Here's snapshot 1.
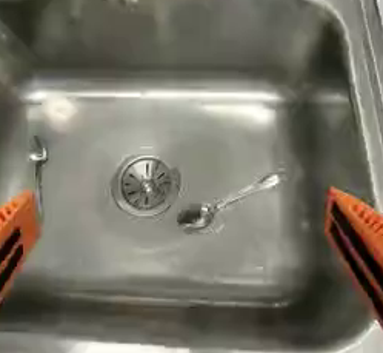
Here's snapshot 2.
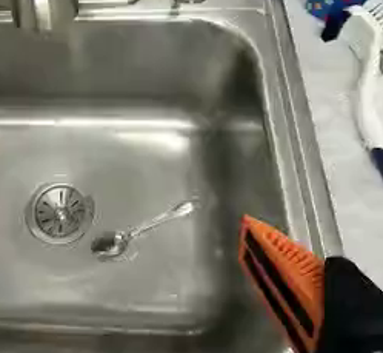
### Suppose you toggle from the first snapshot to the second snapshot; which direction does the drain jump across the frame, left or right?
Left

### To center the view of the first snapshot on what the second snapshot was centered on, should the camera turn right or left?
Right

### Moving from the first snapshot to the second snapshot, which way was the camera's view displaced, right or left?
Right

